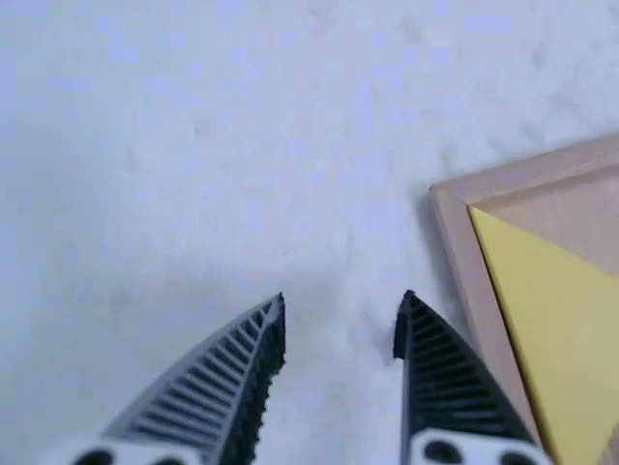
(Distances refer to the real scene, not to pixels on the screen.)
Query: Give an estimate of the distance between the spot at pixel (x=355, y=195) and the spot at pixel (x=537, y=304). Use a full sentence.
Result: A straight line from the spot at pixel (x=355, y=195) to the spot at pixel (x=537, y=304) would be 6.3 centimetres long.
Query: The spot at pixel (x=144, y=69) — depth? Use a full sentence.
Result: The distance between the camera and the spot at pixel (x=144, y=69) comes out to 15.3 centimetres.
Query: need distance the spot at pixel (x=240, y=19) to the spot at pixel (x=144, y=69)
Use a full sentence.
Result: The actual distance between the spot at pixel (x=240, y=19) and the spot at pixel (x=144, y=69) is close to 3.7 centimetres.
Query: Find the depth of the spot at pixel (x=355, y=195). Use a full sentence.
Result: Seen from the camera, the spot at pixel (x=355, y=195) lies at a depth of 14.4 centimetres.
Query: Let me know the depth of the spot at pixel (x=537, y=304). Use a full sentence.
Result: Along the camera's viewing axis, the spot at pixel (x=537, y=304) is 13.0 centimetres out.
